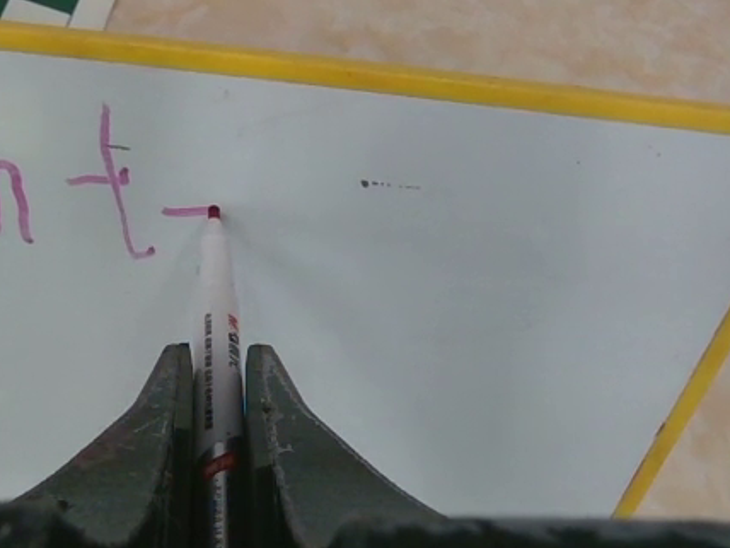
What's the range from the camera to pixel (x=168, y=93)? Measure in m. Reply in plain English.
Pixel (x=168, y=93) has a depth from the camera of 0.174 m.
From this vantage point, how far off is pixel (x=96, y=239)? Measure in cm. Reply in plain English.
Measured from the camera, pixel (x=96, y=239) is 19.4 cm away.
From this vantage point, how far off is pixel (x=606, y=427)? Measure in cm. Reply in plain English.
Looking through the camera, pixel (x=606, y=427) is about 24.2 cm away.
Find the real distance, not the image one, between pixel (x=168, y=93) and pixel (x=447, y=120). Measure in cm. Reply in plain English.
The direct distance between pixel (x=168, y=93) and pixel (x=447, y=120) works out to 6.9 cm.
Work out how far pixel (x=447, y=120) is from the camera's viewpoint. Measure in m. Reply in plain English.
Seen from the camera, pixel (x=447, y=120) lies at a depth of 0.185 m.
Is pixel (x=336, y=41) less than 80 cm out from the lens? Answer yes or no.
Yes.
